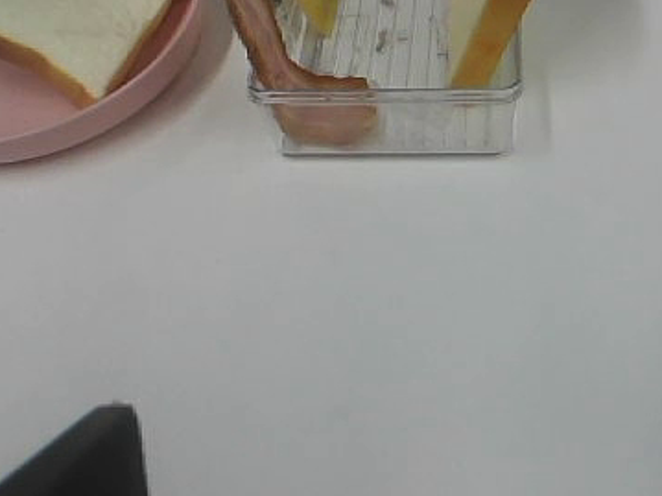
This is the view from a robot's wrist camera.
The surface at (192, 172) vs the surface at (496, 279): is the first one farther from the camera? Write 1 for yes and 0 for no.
1
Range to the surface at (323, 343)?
That's 41.1 cm.
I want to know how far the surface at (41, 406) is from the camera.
41.1 cm or so.
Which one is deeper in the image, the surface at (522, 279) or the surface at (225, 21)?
The more distant is the surface at (225, 21).
